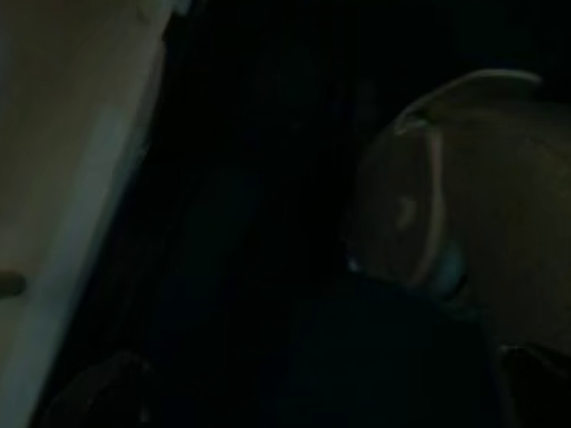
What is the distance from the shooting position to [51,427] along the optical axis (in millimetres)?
81

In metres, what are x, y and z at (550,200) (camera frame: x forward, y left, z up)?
(0.170, -0.071, 0.003)

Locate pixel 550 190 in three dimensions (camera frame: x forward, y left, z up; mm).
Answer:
(172, -71, 6)

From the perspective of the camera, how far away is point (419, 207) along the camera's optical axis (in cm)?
28.0

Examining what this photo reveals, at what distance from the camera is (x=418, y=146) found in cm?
28.7

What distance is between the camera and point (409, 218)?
29.0cm

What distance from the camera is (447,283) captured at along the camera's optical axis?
0.861 feet

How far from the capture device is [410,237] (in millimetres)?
286

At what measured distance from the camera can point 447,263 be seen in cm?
25.8

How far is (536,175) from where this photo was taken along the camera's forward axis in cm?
18.2

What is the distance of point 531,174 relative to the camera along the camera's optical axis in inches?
7.25
